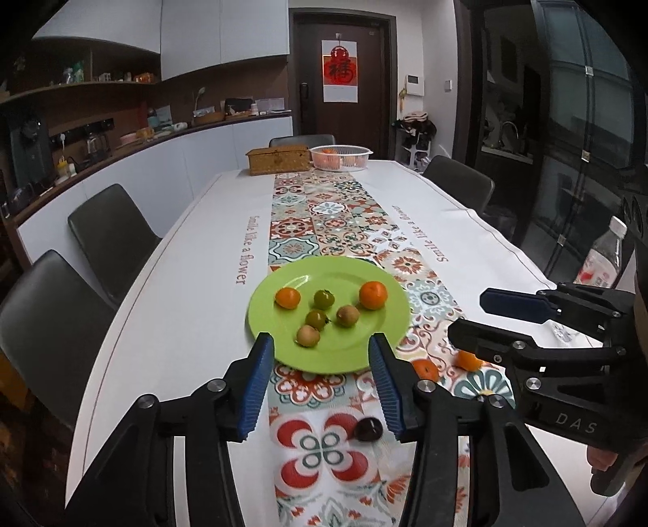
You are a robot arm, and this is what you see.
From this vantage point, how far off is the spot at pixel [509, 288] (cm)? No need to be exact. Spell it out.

Thirty-seven centimetres.

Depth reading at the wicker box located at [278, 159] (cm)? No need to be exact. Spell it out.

Ninety-two centimetres.

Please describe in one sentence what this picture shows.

A white dining table with a patterned tile-style runner holds a green plate of small fruits, with black gripper arms in the foreground and grey chairs, cabinets and a dark door behind.

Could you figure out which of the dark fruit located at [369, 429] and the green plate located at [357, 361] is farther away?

The green plate.

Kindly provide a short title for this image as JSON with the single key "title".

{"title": "Robot Grippers at a Dining Table with Fruit"}

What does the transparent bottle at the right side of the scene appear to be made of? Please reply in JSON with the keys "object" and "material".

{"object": "transparent bottle", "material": "plastic"}

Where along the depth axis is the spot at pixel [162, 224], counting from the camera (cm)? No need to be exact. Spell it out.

One hundred twenty-six centimetres.

